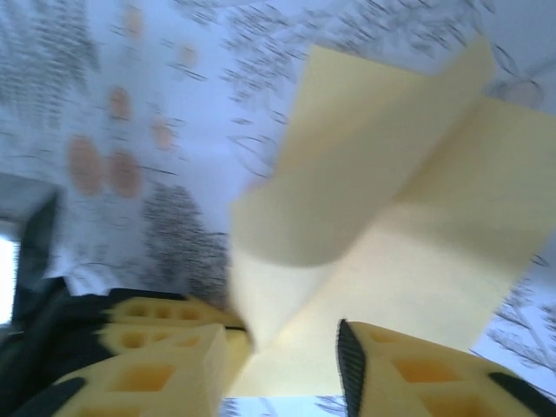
Q1. Does the point at (268, 296) sit beyond the 8 centimetres mark from the camera?
[1] Yes
[2] No
A1. [1]

Q2. Which of these two is further from the camera: the point at (160, 98), the point at (397, 287)?
[1] the point at (160, 98)
[2] the point at (397, 287)
A2. [1]

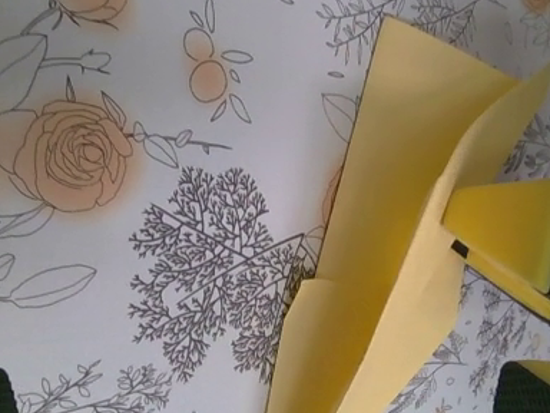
Q3. Does the point at (345, 82) sit beyond the 8 centimetres mark from the camera?
[1] No
[2] Yes
A3. [2]

Q4. Which of these two is further from the camera: the point at (43, 109), the point at (436, 25)?
[1] the point at (43, 109)
[2] the point at (436, 25)
A4. [2]

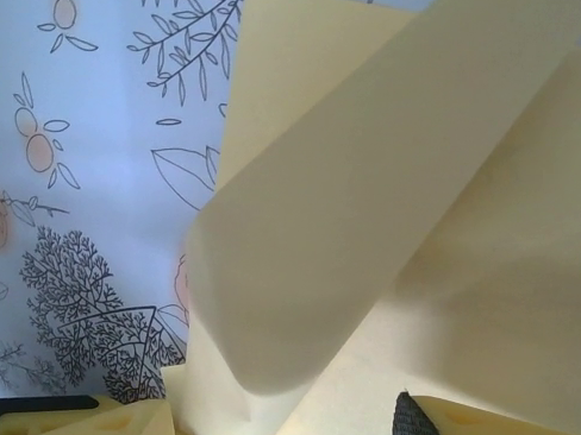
Q5. Does the point at (110, 38) sit beyond the 5 centimetres mark from the camera?
[1] No
[2] Yes
A5. [2]

Q6. Which of these two is further from the camera: the point at (463, 228), the point at (86, 378)?
[1] the point at (463, 228)
[2] the point at (86, 378)
A6. [2]

